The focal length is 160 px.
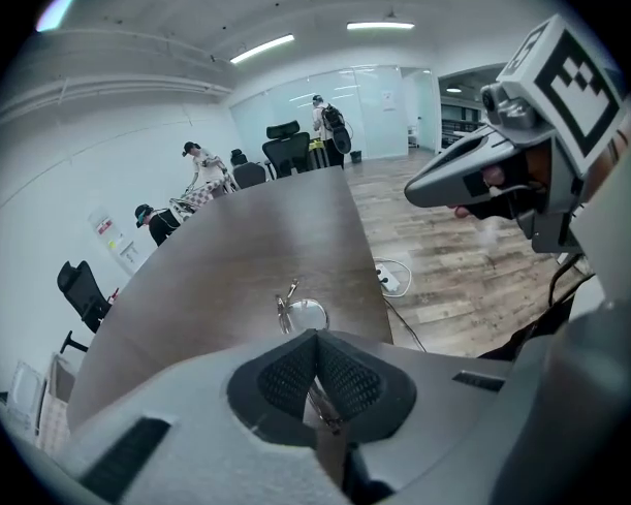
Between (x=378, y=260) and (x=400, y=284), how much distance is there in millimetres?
263

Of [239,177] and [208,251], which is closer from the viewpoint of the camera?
[208,251]

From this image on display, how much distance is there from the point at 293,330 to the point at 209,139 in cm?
429.9

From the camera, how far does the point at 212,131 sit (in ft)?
8.82

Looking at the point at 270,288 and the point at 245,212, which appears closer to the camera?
the point at 270,288

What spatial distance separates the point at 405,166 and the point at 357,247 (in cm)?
356.4

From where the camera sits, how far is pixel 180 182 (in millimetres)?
2046

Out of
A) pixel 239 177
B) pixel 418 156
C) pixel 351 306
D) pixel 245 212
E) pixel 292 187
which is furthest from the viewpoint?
pixel 418 156

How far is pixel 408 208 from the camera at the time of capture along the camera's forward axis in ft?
5.35

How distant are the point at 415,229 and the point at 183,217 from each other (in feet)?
7.17

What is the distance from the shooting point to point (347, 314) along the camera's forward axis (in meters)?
0.16

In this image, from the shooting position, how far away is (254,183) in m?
1.98

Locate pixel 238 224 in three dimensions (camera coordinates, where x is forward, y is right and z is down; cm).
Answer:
(40.7, -21.7, -7.8)

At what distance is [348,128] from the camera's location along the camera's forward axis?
320.4cm

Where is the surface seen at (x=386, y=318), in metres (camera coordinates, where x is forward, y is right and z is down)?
(0.148, 0.074, 0.069)

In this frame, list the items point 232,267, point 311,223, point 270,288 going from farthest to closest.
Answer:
point 311,223 → point 232,267 → point 270,288

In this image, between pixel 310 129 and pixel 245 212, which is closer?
pixel 245 212

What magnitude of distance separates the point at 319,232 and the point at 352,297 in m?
0.15

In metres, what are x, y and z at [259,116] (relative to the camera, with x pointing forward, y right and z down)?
(3.126, -1.422, -3.512)

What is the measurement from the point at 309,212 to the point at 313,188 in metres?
0.17

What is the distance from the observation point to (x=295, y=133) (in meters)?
1.35

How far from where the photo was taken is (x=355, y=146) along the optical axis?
3.46 meters

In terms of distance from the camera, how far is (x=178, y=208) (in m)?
1.17
